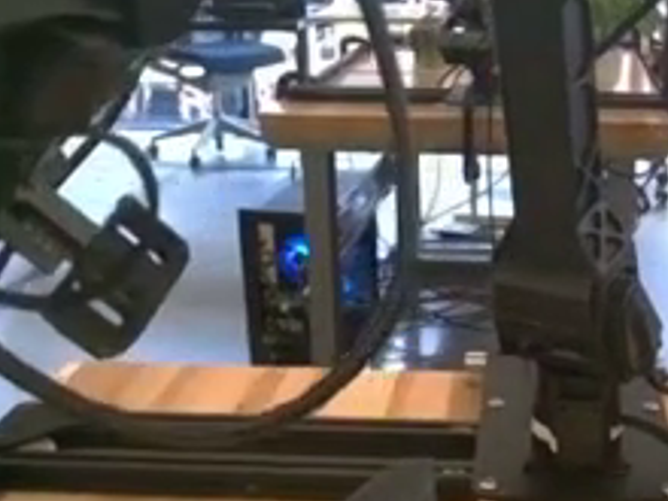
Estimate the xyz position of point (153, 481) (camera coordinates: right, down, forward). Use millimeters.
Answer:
(-109, 143, 626)

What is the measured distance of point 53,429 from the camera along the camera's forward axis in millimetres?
675

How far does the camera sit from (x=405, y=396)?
72.5 centimetres

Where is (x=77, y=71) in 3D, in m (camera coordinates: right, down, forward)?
(-0.064, -0.045, 0.268)

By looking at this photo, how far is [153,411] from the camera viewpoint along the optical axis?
2.270ft

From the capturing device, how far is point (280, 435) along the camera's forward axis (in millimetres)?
657

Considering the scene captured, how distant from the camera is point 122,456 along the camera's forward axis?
64.2 cm

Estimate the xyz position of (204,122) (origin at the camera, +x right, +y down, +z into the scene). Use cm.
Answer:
(-53.3, -54.5, 444.2)

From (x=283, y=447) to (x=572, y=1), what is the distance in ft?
1.119

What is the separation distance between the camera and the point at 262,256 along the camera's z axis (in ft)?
8.243

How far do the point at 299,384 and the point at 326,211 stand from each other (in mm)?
1167

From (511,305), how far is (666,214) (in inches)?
135.19

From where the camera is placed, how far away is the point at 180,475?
2.041 feet

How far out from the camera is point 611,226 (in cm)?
53.4

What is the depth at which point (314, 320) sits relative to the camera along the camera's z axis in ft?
6.363

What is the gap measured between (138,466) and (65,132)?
38.9 centimetres
